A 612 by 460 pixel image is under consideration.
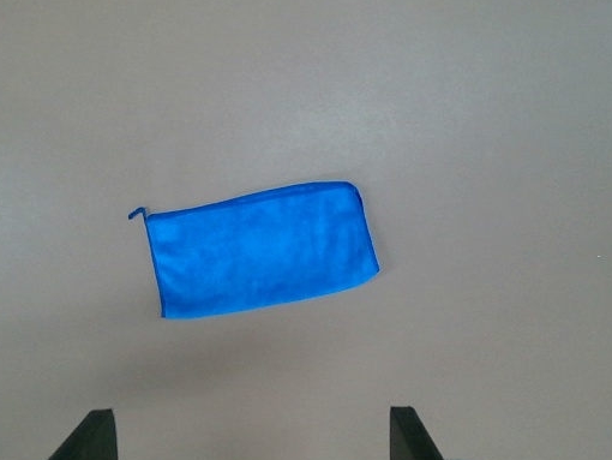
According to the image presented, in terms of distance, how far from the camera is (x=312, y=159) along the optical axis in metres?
0.621

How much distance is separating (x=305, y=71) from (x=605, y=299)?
1.689 feet

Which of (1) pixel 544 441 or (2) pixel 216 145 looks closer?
(2) pixel 216 145

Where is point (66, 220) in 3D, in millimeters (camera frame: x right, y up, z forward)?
(-324, 13, 612)

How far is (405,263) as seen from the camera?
25.10 inches

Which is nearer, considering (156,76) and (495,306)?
(156,76)

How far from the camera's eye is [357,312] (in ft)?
2.101

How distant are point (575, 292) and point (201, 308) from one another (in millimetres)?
516

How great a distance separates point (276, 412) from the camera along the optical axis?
647mm

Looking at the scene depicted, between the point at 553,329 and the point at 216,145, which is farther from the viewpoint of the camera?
the point at 553,329

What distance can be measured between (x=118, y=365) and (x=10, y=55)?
0.437m

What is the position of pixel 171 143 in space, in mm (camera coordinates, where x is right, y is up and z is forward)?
(-179, 114, 610)

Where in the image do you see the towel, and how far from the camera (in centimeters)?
[261,251], 62.5 centimeters

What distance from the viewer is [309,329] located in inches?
25.18

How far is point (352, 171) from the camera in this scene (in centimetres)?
62.4

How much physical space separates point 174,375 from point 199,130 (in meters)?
0.339

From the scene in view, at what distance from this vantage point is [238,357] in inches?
25.13

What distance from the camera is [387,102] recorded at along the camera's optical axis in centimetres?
61.9
